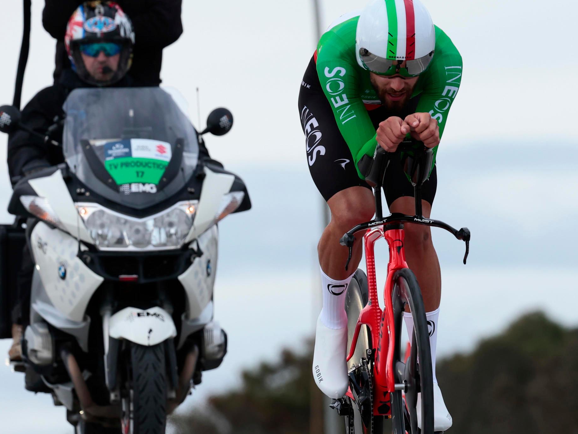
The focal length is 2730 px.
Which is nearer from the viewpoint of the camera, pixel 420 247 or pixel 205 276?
pixel 420 247

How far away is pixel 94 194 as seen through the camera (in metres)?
16.1

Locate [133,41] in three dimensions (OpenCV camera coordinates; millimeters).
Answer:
(-1011, -1139, 17777)

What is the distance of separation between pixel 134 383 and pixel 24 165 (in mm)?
2612

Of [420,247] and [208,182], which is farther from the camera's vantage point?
[208,182]

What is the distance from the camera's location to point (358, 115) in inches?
451

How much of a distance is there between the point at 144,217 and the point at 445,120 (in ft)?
14.8

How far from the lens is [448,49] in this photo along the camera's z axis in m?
11.7

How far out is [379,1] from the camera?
11.2 m

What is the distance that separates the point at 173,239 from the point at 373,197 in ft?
13.1

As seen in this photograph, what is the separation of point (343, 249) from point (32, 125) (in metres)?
5.90

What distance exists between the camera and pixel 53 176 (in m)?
16.3

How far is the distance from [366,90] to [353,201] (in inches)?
20.9

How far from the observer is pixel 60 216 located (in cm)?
1590

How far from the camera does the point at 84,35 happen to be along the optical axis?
17.4 meters

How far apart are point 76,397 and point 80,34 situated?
2.44 metres

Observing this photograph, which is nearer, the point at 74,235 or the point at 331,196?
the point at 331,196

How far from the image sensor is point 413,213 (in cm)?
1206

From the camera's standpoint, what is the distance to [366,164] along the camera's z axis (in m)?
11.0

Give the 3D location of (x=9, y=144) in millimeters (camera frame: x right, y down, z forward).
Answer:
(-1803, -469, 17624)

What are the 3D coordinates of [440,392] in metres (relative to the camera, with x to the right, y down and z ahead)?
(0.64, 0.75, 11.65)
